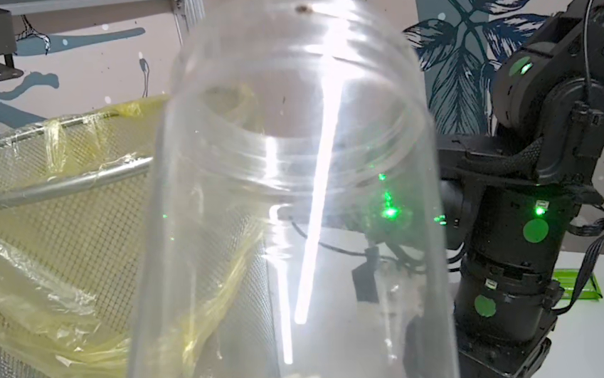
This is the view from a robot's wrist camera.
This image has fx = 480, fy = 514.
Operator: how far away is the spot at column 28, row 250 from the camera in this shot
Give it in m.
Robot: 0.258
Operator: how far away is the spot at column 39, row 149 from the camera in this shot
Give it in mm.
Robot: 451
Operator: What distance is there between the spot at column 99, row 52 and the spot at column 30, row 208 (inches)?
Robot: 22.5
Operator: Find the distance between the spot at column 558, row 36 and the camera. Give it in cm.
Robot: 30.2
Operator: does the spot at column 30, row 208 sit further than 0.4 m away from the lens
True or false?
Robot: False.
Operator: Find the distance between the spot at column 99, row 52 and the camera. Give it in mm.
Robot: 749
